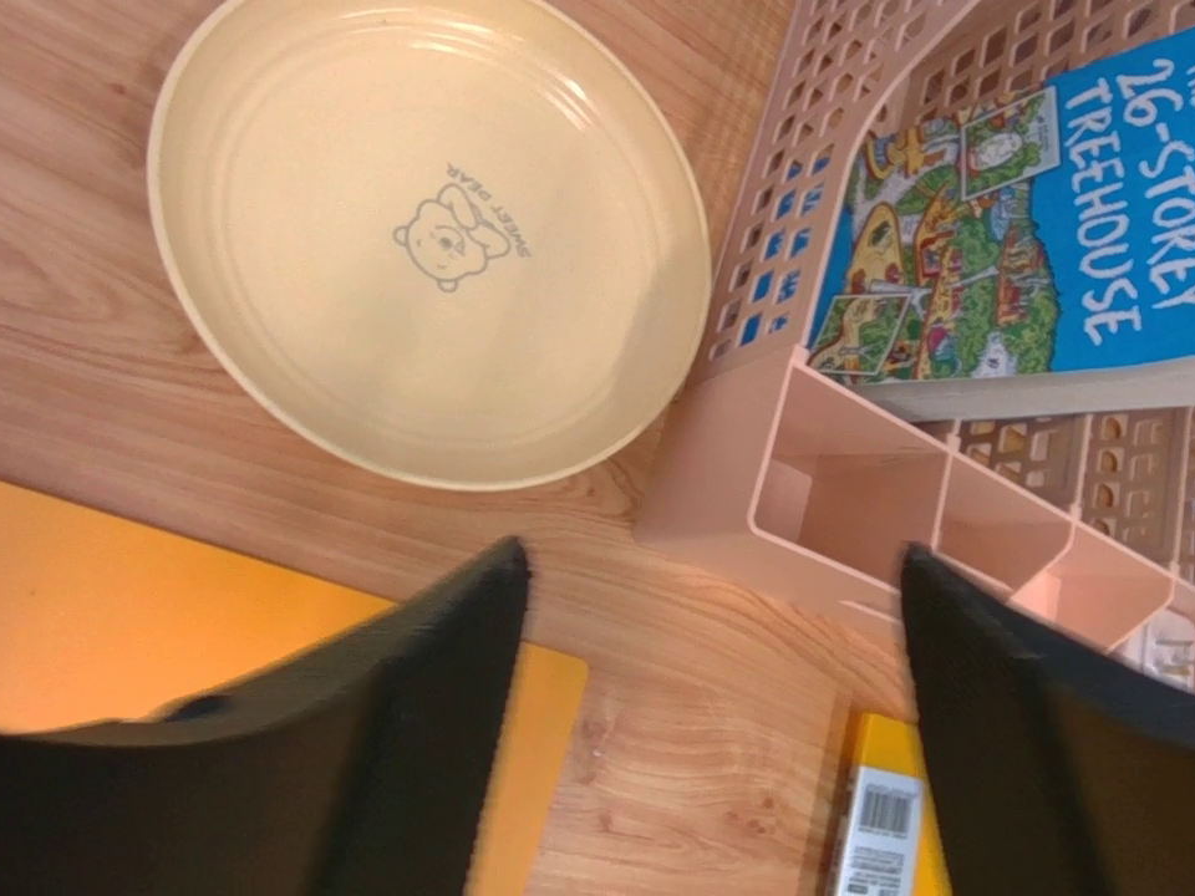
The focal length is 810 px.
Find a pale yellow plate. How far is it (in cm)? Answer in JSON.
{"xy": [432, 225], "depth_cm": 31.1}
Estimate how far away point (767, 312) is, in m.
0.321
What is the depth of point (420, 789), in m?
0.091
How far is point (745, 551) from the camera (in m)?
0.293
